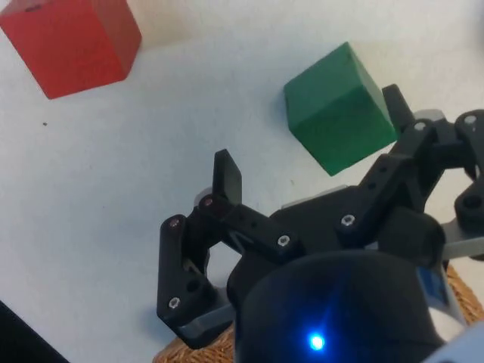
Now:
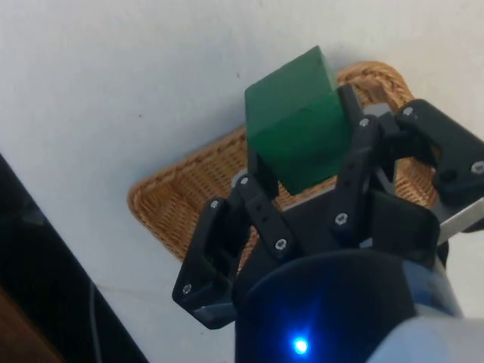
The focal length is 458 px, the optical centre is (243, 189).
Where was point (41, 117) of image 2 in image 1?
[53, 280]
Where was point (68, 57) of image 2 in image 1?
[81, 233]
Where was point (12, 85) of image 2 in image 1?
[19, 256]
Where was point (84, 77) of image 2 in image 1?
[99, 247]
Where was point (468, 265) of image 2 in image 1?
out of view
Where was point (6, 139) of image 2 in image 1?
[14, 298]
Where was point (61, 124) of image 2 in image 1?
[74, 284]
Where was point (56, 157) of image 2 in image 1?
[69, 309]
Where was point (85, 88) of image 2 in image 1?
[101, 255]
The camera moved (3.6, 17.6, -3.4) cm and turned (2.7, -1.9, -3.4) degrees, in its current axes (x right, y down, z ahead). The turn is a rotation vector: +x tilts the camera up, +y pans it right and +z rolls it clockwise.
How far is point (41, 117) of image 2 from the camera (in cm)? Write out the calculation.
Match in image 1: (53, 280)
Lens distortion: small
Corrected for the turn = (53, 280) rotated by (-2.7, 1.9, 3.4) degrees = (63, 290)
Disparity in y = 290 − 117 = 173 px
Pixels from centre = 290 − 189 = 101 px
Depth = (focal length × move down − pixels from centre × move ahead) / disparity = (458 × 17.6 − 101 × (-3.4)) / 173 = (8060.8 − (-343.4)) / 173 = 8404.2 / 173 = 48.6 cm
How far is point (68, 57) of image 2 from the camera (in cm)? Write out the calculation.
Match in image 1: (81, 233)
Lens distortion: small
Corrected for the turn = (81, 233) rotated by (-2.7, 1.9, 3.4) degrees = (94, 245)
Disparity in y = 245 − 57 = 188 px
Pixels from centre = 245 − 189 = 56 px
Depth = (focal length × move down − pixels from centre × move ahead) / disparity = (458 × 17.6 − 56 × (-3.4)) / 188 = (8060.8 − (-190.4)) / 188 = 8251.2 / 188 = 43.9 cm
